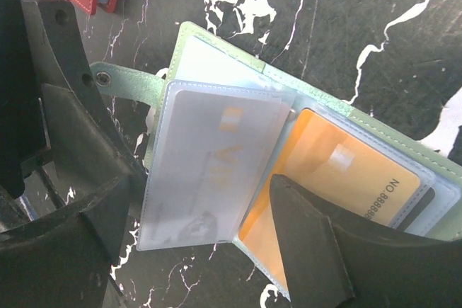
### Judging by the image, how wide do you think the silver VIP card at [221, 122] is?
5.5 centimetres

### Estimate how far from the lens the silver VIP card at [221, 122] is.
14.3 centimetres

